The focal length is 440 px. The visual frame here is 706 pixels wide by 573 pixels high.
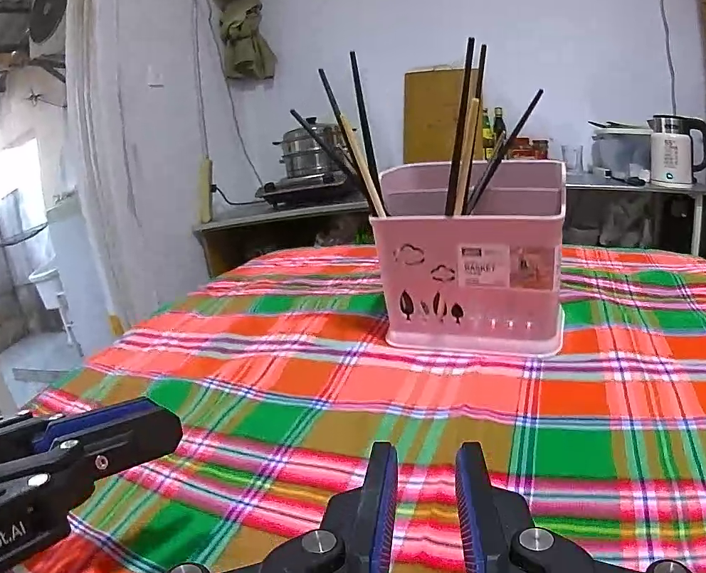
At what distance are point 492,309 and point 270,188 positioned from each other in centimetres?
128.5

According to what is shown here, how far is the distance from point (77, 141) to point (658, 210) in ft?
6.959

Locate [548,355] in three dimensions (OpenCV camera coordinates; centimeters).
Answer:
(14.6, 5.0, 30.4)

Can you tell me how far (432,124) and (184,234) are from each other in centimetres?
102.5

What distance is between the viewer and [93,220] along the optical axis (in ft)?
4.320

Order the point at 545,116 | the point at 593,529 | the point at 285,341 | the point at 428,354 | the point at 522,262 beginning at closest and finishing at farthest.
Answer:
the point at 593,529, the point at 522,262, the point at 428,354, the point at 285,341, the point at 545,116

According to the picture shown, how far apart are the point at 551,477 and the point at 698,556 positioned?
0.291ft

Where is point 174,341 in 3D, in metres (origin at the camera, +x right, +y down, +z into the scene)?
(-0.196, 0.054, 0.446)

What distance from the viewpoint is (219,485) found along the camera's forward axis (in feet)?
0.752

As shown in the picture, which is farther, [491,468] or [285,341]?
[285,341]

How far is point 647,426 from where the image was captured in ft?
0.668

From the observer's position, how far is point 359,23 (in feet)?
5.344

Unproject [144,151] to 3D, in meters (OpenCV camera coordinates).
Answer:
(-0.712, -0.469, 1.318)

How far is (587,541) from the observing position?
0.147 metres

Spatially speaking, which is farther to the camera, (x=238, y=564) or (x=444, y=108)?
(x=444, y=108)

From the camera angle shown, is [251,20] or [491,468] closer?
[491,468]

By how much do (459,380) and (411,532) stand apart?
0.133m

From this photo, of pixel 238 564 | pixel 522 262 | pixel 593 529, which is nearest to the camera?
pixel 593 529

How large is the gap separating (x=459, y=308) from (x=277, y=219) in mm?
1221

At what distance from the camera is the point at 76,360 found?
2199 millimetres

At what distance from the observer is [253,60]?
67.01 inches

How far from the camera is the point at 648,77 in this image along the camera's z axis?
1.325 metres

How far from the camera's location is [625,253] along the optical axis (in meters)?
0.553
